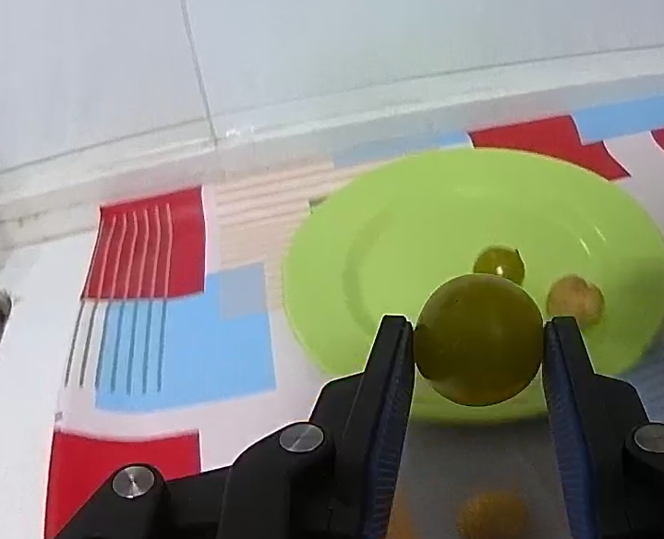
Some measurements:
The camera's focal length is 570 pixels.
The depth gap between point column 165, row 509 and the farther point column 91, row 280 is 28.2 centimetres.
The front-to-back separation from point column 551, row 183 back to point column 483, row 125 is 6.0 centimetres.
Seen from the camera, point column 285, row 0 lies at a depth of 35.2 centimetres.
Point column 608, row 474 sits 7.3 centimetres from the camera.
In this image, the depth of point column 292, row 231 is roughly 38.4 centimetres.
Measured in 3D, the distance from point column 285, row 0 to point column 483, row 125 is 17.6 centimetres.
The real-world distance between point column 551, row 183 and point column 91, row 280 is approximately 31.5 centimetres.
